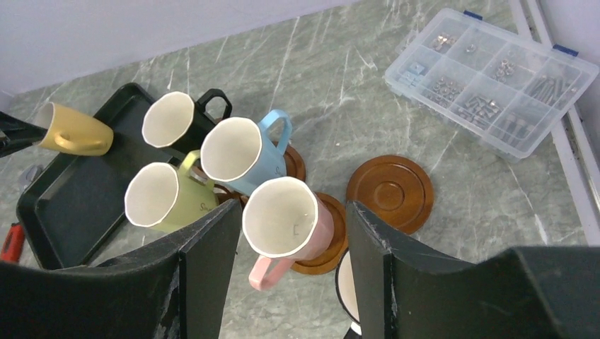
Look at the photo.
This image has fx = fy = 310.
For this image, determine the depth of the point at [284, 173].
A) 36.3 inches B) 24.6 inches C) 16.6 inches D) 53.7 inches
C) 16.6 inches
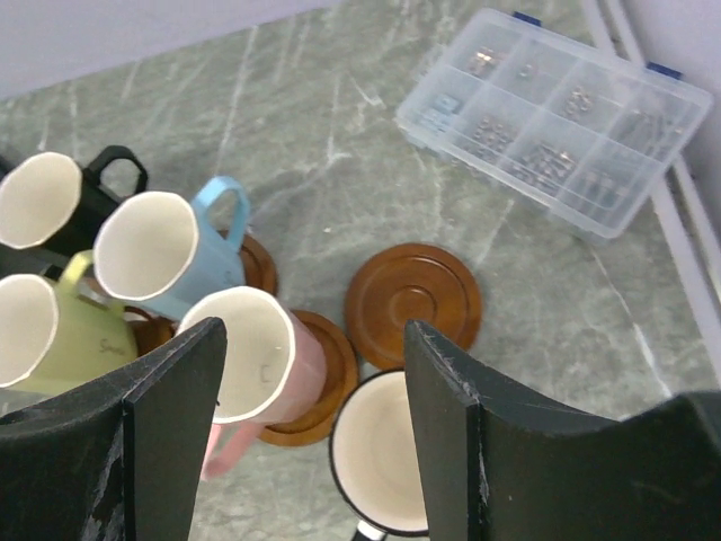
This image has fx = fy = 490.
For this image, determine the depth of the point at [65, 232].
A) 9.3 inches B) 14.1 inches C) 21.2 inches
B) 14.1 inches
